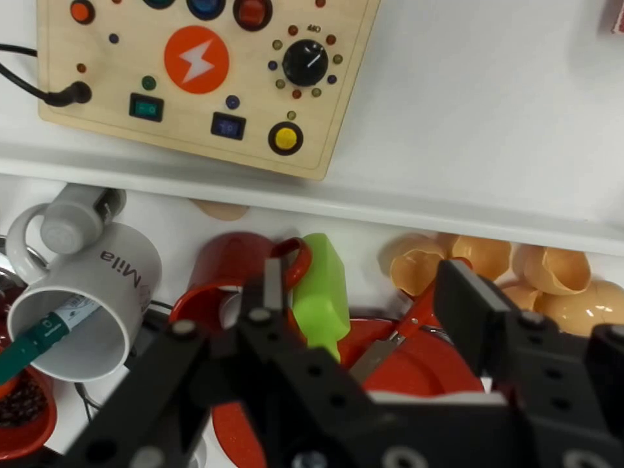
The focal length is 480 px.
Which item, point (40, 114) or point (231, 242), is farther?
point (231, 242)

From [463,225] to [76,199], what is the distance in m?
0.27

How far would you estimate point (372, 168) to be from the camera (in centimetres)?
34.8

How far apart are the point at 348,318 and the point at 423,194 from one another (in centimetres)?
11.0

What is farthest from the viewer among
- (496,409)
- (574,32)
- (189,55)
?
(574,32)

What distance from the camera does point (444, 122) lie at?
1.091 ft

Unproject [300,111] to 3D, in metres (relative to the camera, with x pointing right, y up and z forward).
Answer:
(-0.008, 0.077, 0.298)

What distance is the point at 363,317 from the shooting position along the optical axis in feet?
1.35

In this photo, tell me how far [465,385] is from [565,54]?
26.9cm

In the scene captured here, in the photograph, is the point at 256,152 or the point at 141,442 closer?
the point at 141,442

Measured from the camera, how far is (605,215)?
37.1cm

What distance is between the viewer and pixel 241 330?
11.7 cm

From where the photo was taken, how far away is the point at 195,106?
0.30 m

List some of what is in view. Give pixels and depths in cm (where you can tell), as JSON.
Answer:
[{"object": "black dial", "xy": [305, 63], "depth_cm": 27.9}, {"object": "blue rocker switch", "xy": [228, 126], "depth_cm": 30.1}, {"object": "black cable", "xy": [9, 71]}, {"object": "light wooden board", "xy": [251, 75], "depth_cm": 28.7}, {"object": "green rocker switch", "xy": [145, 107], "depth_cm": 29.5}]

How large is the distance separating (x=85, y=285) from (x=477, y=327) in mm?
242

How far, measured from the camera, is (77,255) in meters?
0.32

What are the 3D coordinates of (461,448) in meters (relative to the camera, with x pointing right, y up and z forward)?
(0.026, -0.038, 0.087)

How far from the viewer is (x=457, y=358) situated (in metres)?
0.41
